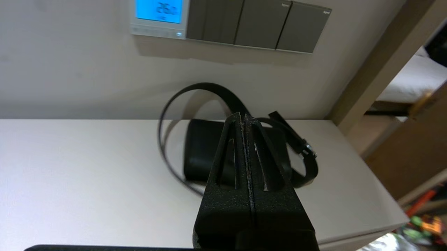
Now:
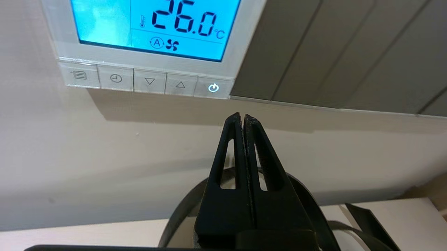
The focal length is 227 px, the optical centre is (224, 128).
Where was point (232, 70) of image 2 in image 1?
[184, 26]
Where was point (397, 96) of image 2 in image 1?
[258, 38]
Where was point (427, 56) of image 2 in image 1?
[258, 19]
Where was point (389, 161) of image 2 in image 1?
[290, 88]
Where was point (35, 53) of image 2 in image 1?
[120, 25]
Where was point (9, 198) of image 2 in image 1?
[91, 106]
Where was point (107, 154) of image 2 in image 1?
[138, 75]
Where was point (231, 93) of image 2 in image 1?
[186, 37]
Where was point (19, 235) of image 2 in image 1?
[97, 121]
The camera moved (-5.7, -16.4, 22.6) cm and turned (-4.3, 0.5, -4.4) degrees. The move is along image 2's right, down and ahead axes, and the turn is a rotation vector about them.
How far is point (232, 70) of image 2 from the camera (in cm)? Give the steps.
Same point in image 1: (184, 26)
Lens distortion: small
With the camera's turn undone = (184, 26) rotated by (4.3, -0.5, 4.4) degrees = (189, 2)
Disparity in y = 2 - 70 = -68 px
Pixels from centre = 2 - 128 = -126 px
Depth = (focal length × move down - pixels from centre × move ahead) / disparity = (227 × (-16.4) - (-126) × 22.6) / (-68) = (-3722.8 - (-2847.6)) / (-68) = -875.2 / (-68) = 12.9 cm
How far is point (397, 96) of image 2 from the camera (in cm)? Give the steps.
Same point in image 1: (258, 38)
Lens distortion: small
With the camera's turn undone = (258, 38) rotated by (4.3, -0.5, 4.4) degrees = (265, 21)
Disparity in x = 265 - 397 = -132 px
Pixels from centre = 265 - 224 = 41 px
Depth = (focal length × move right - pixels from centre × move ahead) / disparity = (227 × (-5.7) - 41 × 22.6) / (-132) = (-1293.9 - 926.6) / (-132) = -2220.5 / (-132) = 16.8 cm
